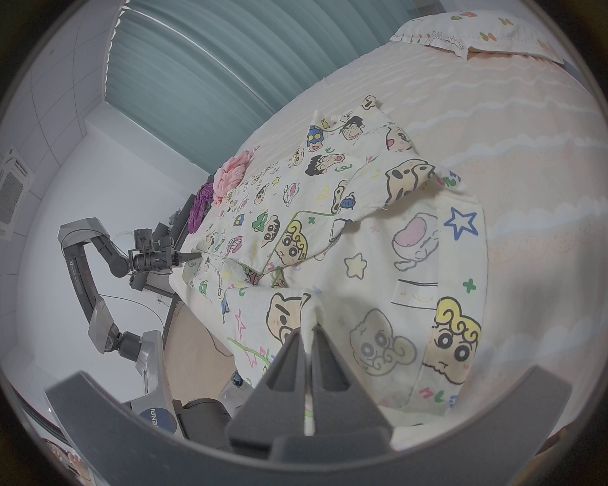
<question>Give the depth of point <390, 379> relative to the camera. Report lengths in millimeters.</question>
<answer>72</answer>
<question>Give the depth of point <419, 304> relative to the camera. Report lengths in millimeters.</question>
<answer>83</answer>
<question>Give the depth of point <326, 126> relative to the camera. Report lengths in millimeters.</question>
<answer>274</answer>
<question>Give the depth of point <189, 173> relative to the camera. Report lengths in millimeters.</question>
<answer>2158</answer>
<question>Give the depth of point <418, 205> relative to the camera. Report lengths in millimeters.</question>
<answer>110</answer>
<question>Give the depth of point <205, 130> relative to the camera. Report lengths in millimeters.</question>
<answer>1596</answer>
